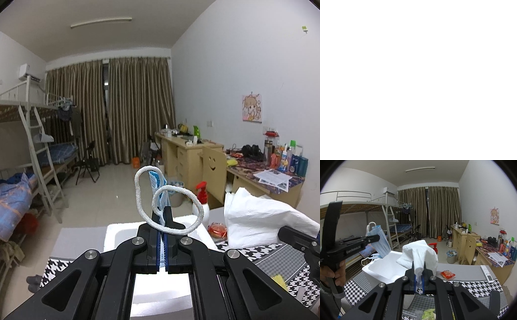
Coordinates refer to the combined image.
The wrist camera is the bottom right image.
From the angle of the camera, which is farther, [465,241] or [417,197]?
[417,197]

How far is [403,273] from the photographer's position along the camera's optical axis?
352 millimetres

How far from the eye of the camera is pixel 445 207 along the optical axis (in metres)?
3.24

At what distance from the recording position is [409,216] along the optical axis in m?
3.38

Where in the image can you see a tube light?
(426, 168)

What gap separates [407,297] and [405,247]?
6.43 inches

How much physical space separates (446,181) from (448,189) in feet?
1.75

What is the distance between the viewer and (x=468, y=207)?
2101 mm

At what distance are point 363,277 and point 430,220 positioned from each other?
3.69m

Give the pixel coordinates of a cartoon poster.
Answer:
[494, 216]

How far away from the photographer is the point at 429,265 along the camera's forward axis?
140mm

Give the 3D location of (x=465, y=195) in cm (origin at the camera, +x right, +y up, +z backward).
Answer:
(187.5, 192.9, -209.8)

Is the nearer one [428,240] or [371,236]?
[371,236]

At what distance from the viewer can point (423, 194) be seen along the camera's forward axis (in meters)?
3.29

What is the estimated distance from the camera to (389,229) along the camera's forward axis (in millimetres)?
3392

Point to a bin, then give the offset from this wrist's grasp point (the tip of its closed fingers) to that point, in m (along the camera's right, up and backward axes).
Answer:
(452, 256), offset (0.779, -0.264, -1.488)

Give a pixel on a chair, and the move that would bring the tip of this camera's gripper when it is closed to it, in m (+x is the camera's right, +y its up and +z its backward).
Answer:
(470, 247), offset (0.788, -0.017, -0.813)

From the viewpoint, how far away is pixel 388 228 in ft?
5.85

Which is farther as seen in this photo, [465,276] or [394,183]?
[394,183]

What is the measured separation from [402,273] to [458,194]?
163.47 inches

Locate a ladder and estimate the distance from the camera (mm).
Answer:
(392, 228), 3325 mm

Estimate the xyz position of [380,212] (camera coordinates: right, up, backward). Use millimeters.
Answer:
(-1636, 1345, -2741)
